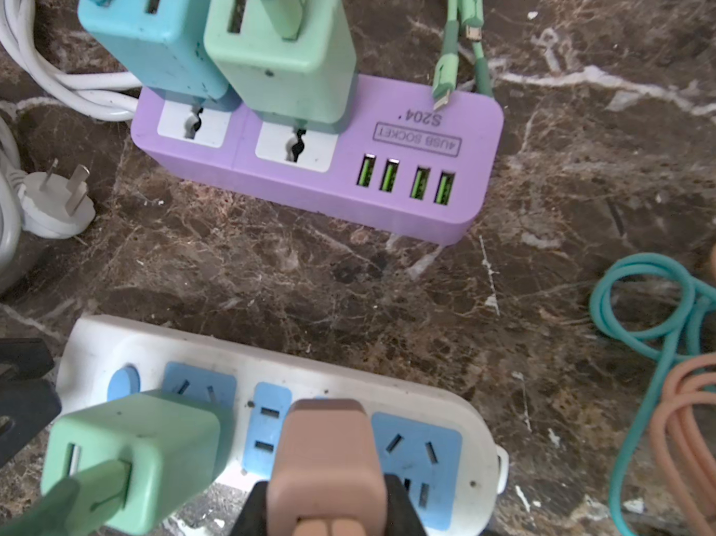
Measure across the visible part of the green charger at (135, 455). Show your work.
Actual span ≈ 4.5 cm
Edge pixels: (118, 530), (151, 391)
Apparent span = sqrt((151 - 118)^2 + (530 - 391)^2) = 143 px
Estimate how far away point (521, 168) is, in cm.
15.8
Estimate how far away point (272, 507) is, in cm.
7.2
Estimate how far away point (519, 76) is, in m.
0.162
